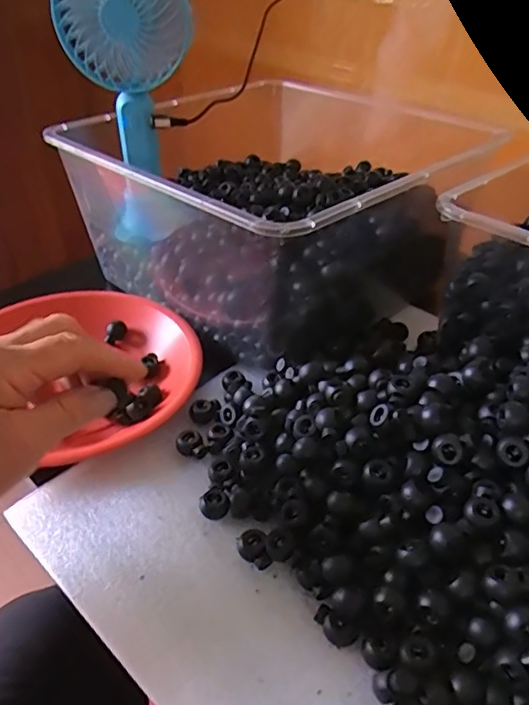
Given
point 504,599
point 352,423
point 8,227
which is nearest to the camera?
point 504,599

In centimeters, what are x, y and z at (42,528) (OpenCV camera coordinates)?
(-13.1, 10.4, 33.3)

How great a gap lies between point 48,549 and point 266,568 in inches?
4.95

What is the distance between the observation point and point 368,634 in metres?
0.280

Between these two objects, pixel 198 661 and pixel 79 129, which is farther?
pixel 79 129

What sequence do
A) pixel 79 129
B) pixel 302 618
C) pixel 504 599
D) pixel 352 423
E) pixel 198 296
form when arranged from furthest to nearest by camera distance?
pixel 79 129 → pixel 198 296 → pixel 352 423 → pixel 302 618 → pixel 504 599

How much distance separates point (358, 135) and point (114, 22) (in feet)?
0.899

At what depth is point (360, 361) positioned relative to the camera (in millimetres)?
386

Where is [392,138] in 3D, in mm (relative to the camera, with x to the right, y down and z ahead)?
(132, -221, 579)

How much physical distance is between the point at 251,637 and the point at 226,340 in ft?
0.747

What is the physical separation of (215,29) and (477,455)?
71.3cm

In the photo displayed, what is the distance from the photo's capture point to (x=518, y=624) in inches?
10.09

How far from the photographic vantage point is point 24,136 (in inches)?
50.92

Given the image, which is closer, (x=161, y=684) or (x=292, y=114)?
(x=161, y=684)

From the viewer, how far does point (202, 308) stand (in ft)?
1.497

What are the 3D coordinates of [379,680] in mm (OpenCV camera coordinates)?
(53, 152, 261)

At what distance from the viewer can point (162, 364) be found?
455 millimetres

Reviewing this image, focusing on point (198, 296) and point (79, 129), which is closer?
point (198, 296)

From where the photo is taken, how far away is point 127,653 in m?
0.287

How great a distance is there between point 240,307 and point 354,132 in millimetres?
292

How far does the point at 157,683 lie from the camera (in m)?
0.275

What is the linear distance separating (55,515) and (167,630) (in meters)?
0.100

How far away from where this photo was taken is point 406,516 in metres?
0.303
